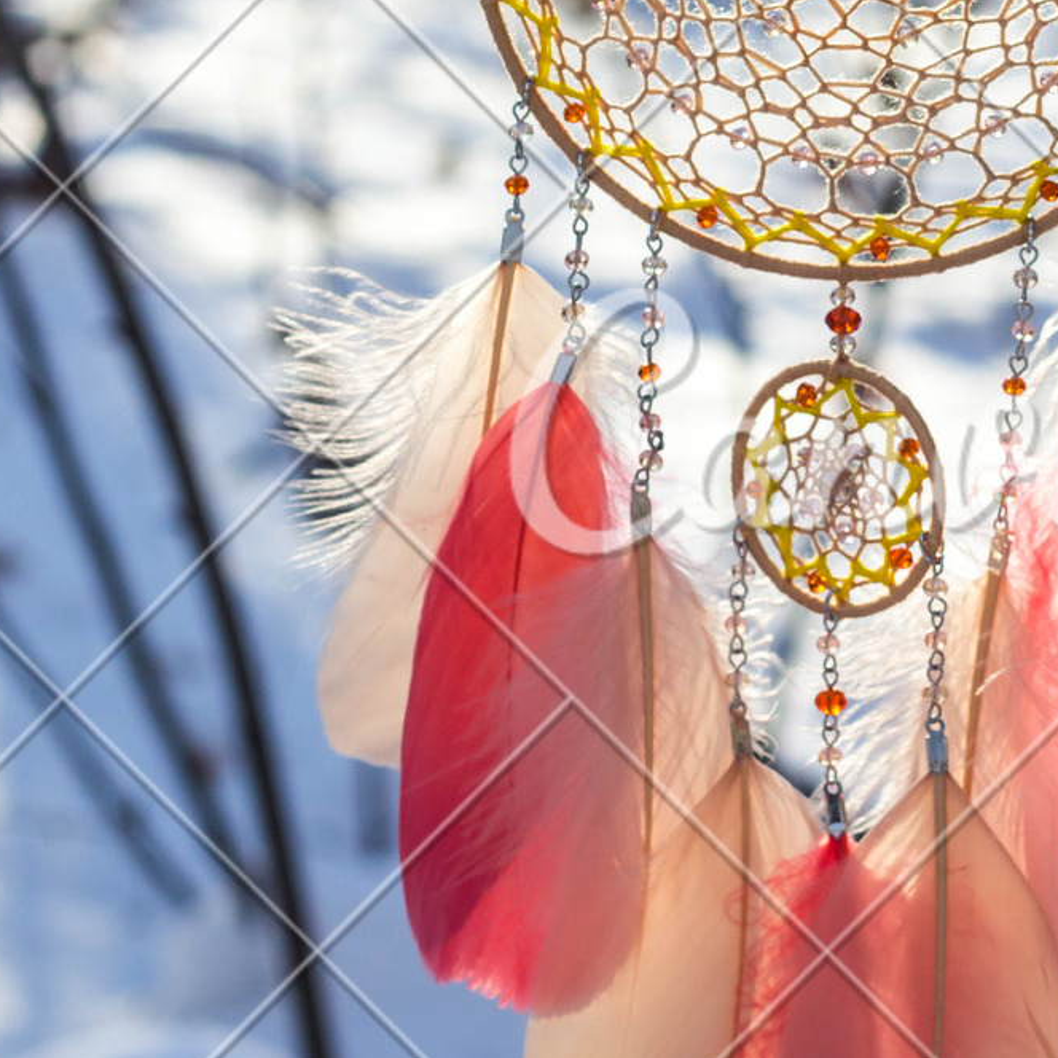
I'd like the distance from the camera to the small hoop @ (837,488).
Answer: Roughly 51.7 cm.
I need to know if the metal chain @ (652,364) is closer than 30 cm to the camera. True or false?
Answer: False.
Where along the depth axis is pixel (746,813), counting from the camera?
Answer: The depth is 51.8 cm.
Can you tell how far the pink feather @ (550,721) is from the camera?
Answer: That's 50.4 cm.
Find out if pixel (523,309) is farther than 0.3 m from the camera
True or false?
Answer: True.
